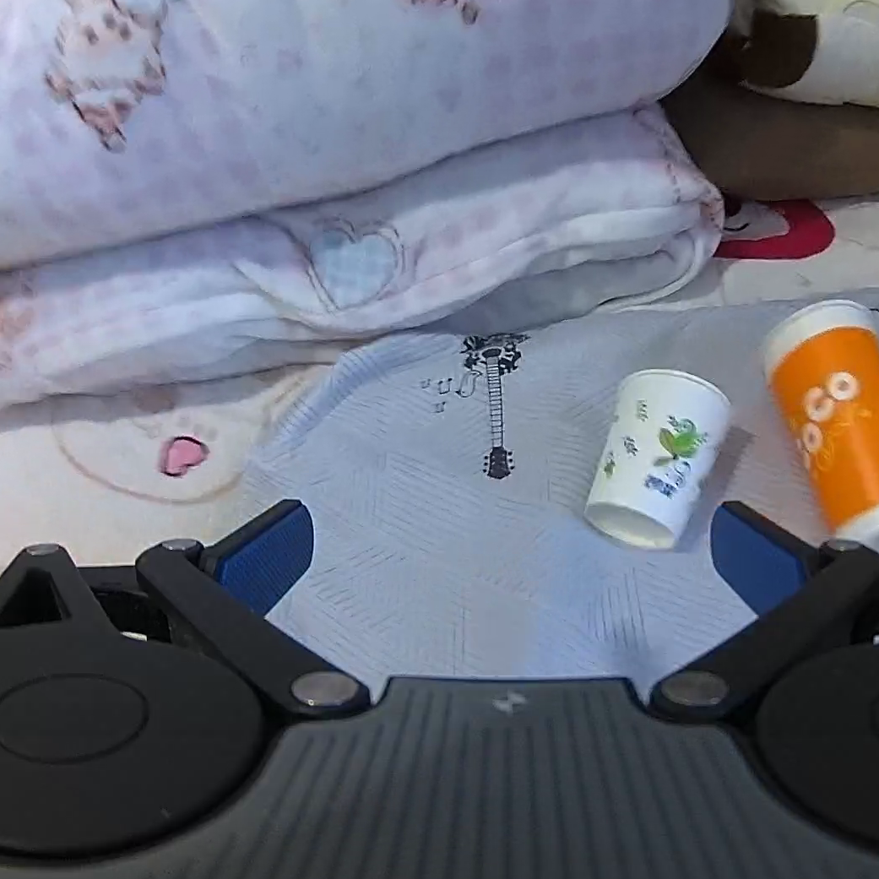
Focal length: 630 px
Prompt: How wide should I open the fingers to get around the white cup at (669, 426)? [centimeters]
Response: Approximately 5.5 cm.

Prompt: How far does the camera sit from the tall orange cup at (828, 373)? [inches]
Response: Approximately 12.3 in.

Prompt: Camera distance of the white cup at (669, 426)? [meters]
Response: Approximately 0.310 m.

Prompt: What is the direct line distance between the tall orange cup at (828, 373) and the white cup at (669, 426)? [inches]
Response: Approximately 3.8 in.

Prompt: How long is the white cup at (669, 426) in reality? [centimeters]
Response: Approximately 9.8 cm.

